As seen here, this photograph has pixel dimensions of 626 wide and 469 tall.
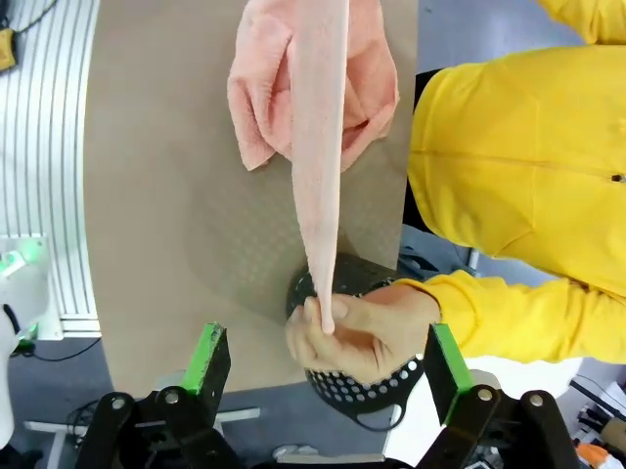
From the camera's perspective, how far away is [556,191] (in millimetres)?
427

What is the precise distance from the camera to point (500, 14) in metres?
1.658

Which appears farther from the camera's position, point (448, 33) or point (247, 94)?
point (448, 33)

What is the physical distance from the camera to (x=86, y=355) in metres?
1.395

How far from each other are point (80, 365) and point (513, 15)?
3.197 metres

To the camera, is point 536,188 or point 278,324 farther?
point 278,324

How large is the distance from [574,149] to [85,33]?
2.906 feet

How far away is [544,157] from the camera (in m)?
0.434

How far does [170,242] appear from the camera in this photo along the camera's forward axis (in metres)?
0.564

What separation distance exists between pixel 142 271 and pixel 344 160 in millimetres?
396

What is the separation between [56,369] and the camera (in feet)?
4.420

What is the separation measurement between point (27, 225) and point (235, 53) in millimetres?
552

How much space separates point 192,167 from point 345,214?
0.956 feet

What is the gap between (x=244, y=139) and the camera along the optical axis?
51.9cm

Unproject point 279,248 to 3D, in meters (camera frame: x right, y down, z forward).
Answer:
(-0.063, 0.015, 0.633)

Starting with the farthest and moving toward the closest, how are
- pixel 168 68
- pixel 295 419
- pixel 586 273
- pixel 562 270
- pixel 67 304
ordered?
pixel 295 419 > pixel 67 304 > pixel 168 68 > pixel 562 270 > pixel 586 273

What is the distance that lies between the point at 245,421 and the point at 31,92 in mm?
1819

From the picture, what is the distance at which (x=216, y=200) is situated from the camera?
0.574 metres

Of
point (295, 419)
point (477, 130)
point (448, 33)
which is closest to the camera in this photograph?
point (477, 130)

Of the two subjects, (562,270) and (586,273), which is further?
(562,270)

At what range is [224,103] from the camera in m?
0.536

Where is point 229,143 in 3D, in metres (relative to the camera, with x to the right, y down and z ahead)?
(-0.140, -0.160, 0.557)

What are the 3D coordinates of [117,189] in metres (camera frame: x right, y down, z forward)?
(-0.319, -0.083, 0.511)
